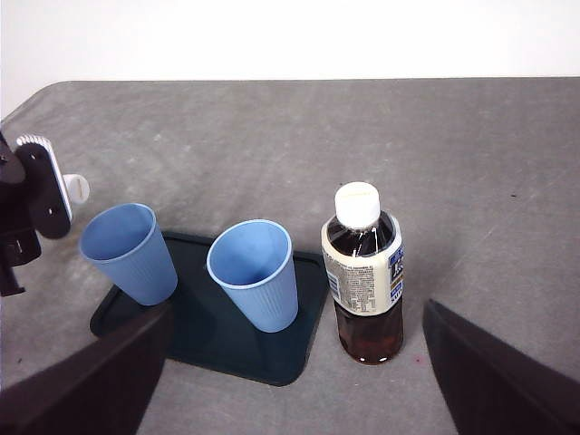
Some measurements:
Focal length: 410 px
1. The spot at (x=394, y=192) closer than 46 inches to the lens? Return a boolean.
True
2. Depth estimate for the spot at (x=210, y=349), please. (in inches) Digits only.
17
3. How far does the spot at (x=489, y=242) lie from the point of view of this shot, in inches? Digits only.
19
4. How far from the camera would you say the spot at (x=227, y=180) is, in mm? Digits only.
631
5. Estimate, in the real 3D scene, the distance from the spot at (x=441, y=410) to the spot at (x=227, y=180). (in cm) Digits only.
42
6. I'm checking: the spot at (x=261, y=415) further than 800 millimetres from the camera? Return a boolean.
False
